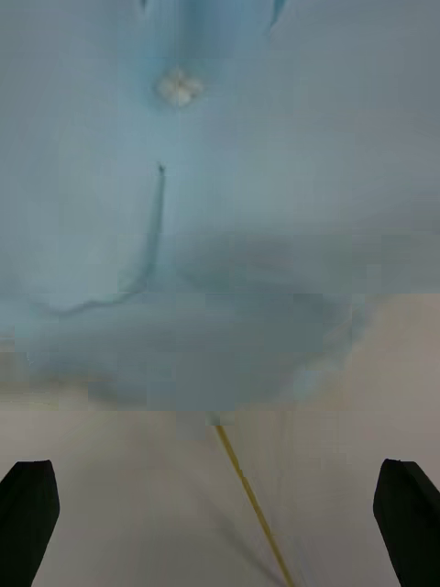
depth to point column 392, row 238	19.7 centimeters
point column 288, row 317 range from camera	18.5 centimeters
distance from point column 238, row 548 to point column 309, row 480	5.0 centimeters
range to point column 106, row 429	16.7 centimeters
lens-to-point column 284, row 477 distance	18.7 centimeters
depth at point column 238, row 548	18.2 centimeters
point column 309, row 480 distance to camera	18.9 centimeters
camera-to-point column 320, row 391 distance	18.9 centimeters
